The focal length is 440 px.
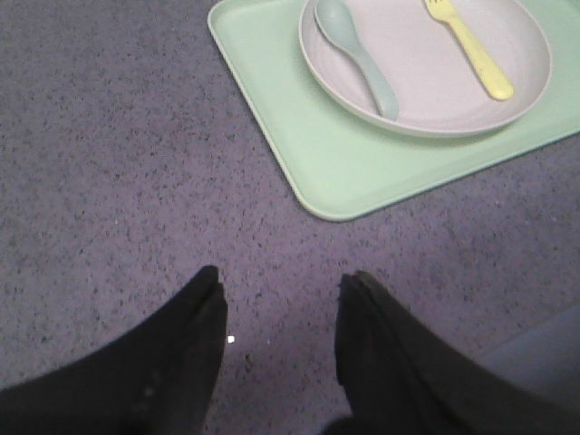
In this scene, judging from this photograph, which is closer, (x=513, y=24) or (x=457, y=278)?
(x=457, y=278)

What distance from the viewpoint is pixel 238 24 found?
432mm

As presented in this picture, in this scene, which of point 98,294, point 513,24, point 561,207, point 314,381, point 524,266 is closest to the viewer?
point 314,381

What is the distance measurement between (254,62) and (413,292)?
0.802ft

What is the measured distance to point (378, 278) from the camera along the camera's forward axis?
0.311m

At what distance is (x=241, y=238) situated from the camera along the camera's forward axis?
1.054 ft

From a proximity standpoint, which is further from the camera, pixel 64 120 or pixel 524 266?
pixel 64 120

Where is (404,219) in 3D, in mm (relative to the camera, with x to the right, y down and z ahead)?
(86, 17, 336)

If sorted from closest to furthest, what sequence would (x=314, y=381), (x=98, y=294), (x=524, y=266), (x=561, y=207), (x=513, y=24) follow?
(x=314, y=381)
(x=98, y=294)
(x=524, y=266)
(x=561, y=207)
(x=513, y=24)

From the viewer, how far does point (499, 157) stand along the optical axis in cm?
35.9

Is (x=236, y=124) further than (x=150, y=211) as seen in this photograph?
Yes

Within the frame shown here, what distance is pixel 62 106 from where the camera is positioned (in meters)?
0.376

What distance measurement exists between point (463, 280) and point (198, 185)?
8.12 inches

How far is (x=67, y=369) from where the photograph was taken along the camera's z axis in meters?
0.070

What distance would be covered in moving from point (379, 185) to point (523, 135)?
13.8 cm

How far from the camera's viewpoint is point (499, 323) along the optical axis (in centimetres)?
29.9

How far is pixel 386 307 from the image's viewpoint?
96 millimetres

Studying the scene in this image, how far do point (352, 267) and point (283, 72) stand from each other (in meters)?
0.192

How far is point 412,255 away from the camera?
32.1 cm

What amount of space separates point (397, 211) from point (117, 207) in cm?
21.0

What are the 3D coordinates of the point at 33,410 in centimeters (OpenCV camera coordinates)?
(-3.4, 2.8, 5.9)

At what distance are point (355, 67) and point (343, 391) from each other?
27.3 centimetres

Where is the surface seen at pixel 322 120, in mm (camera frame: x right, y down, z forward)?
(27, -66, 377)
